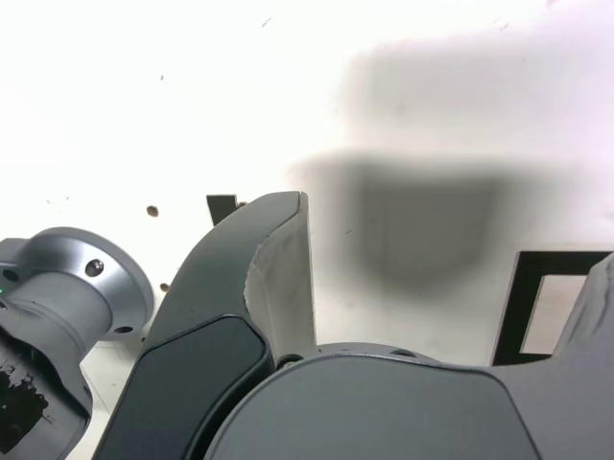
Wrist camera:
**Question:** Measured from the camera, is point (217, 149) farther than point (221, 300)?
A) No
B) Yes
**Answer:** B)

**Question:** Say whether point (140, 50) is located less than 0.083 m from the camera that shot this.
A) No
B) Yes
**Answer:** A)

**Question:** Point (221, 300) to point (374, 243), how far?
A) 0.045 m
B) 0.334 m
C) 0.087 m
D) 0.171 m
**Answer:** D)

